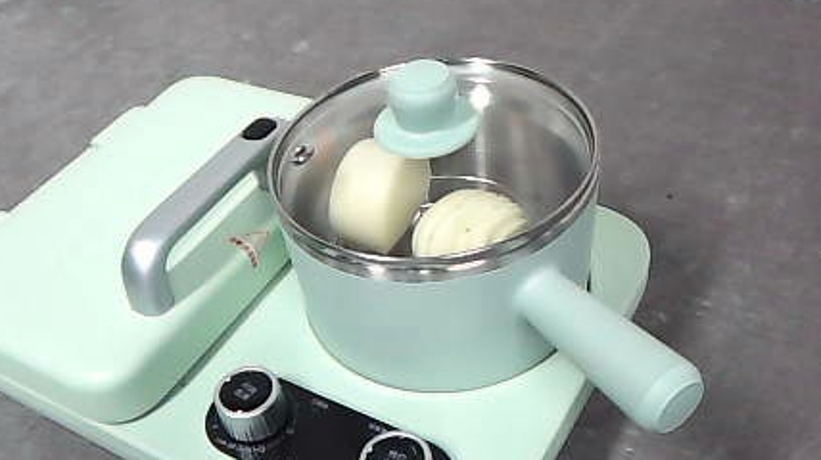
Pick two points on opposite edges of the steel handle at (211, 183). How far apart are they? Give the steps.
True span ≈ 12.7 cm
Opposite edges: (130, 302), (257, 117)
Apparent span = √((257 − 130)² + (302 − 117)²) = 224 px
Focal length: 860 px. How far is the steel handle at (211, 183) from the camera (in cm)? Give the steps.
Depth = focal length × true span ÷ apparent span = 860 × 12.7 ÷ 224 = 48.8 cm
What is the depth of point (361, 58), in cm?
75.7
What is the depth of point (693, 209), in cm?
56.1
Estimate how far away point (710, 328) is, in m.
0.49
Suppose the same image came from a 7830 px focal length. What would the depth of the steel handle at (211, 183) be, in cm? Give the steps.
Depth = focal length × true span ÷ apparent span = 7830 × 12.7 ÷ 224 = 443.9 cm
